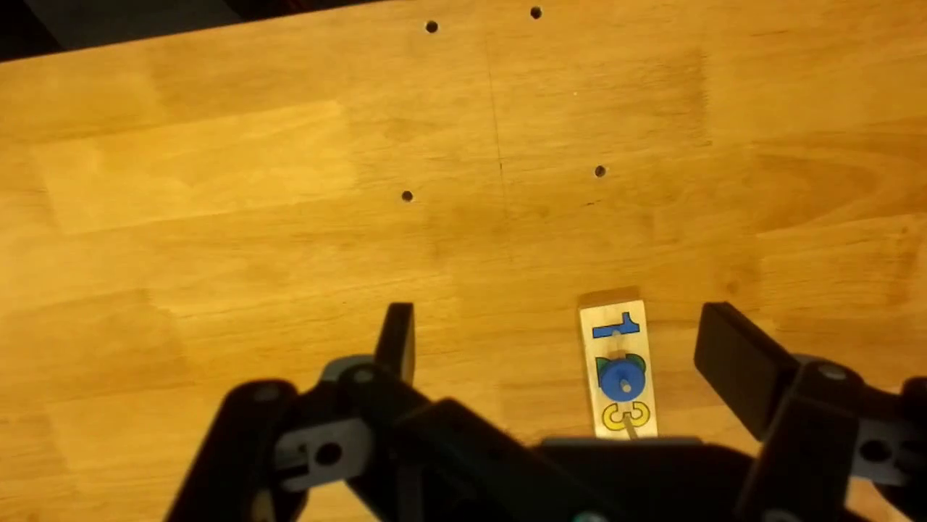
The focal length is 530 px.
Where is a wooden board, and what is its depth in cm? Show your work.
Location: (613, 323)
Endpoints: (587, 375), (651, 367)
Span in the image = √((651 − 587)² + (375 − 367)²) = 64 px
Real span ≈ 5.5 cm
Depth = focal length × real span / span in the image = 530 × 5.5 / 64 = 45.5 cm
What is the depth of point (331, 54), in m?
0.43
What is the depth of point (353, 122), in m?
0.44
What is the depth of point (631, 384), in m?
0.46
